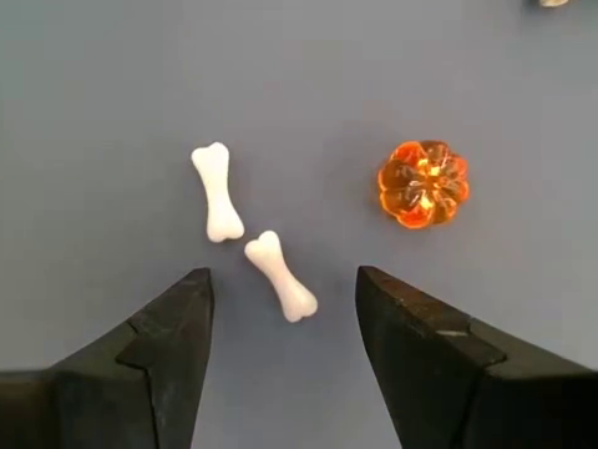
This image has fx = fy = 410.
| left-right and up-down from the gripper axis to the orange pumpkin at column 422, row 183 | Right by 0.038 m; up by 0.028 m |
| tool tip to the orange pumpkin at column 422, row 183 along axis | 0.008 m |
